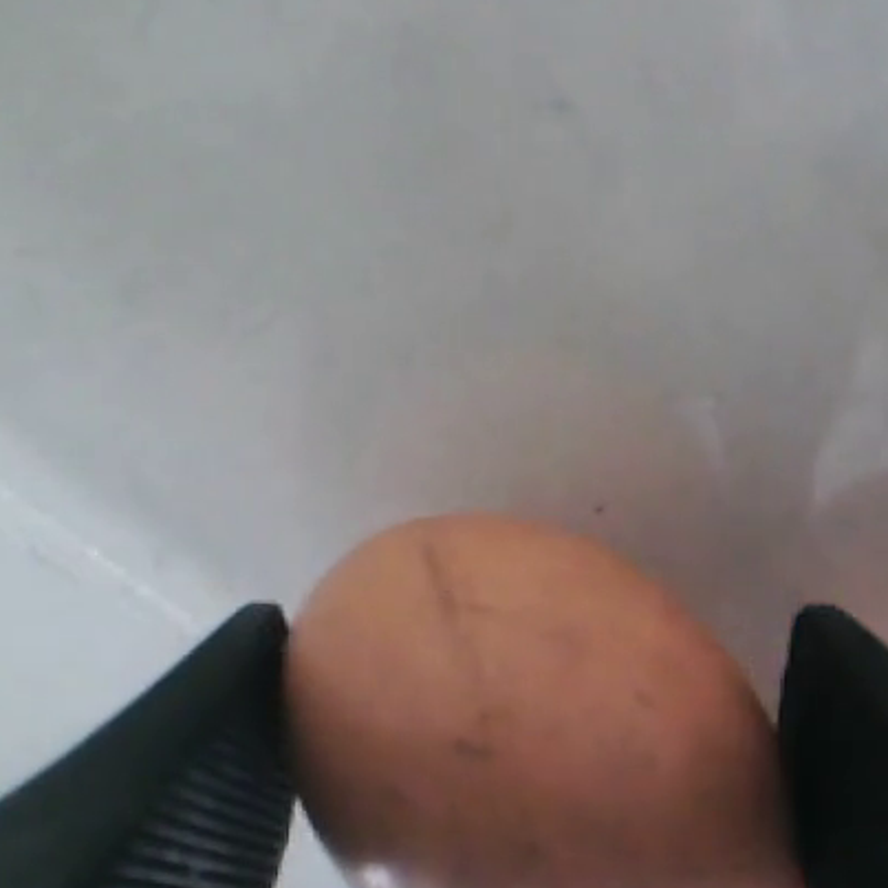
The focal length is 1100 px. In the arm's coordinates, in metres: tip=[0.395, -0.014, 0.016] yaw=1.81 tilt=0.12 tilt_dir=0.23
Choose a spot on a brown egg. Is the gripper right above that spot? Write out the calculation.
Brown egg: pixel (536, 759)
Where the gripper would land: (549, 708)
Offset right in the picture ≈ -0.002 m
Offset up in the picture ≈ 0.009 m (as if seen from straight overhead; perspective puts the point's pixel below the landing spot)
Picture right, in the arm's axes = (cos(yaw), sin(yaw)) = (cos(1.81), sin(1.81)) = (-0.237, 0.972)
Picture up, in the arm's axes = (-sin(yaw), cos(yaw)) = (-0.972, -0.237)
Move = offset right × picture right + offset up × picture up = -0.002 × (-0.237, 0.972) + 0.009 × (-0.972, -0.237) = (-0.008, -0.004) m
New position = tip + move = (0.395, -0.014) + (-0.008, -0.004) = (0.387, -0.018) m
Length of the move = √((-0.008)² + (-0.004)²) = 0.009 m
Lined up (within 0.02 m)? 0.009 < 0.02, so yes
